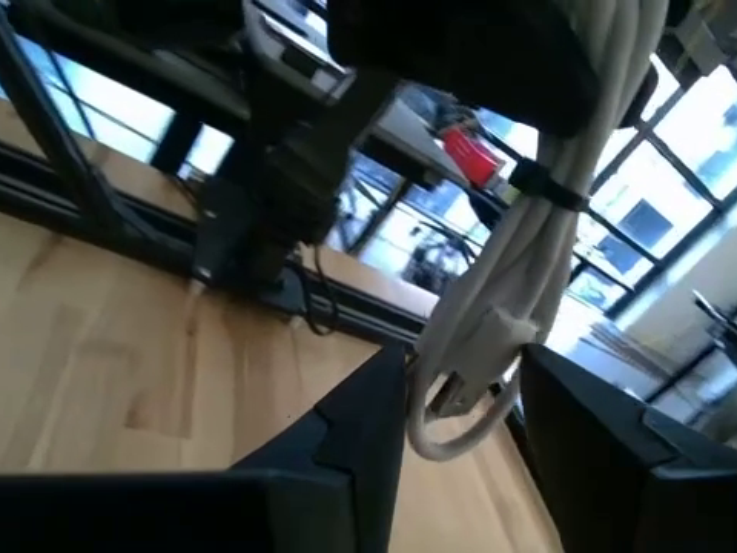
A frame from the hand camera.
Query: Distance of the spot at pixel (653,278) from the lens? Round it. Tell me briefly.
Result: Looks like 4.3 metres.
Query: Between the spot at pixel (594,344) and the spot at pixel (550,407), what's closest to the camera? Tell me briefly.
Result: The spot at pixel (550,407), by the look of it.
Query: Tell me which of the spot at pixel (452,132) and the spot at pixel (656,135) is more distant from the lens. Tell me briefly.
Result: My answer is the spot at pixel (656,135).
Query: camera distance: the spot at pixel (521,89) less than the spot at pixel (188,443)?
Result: yes
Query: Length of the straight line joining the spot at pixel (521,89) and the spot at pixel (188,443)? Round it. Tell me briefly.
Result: Close to 0.4 metres.
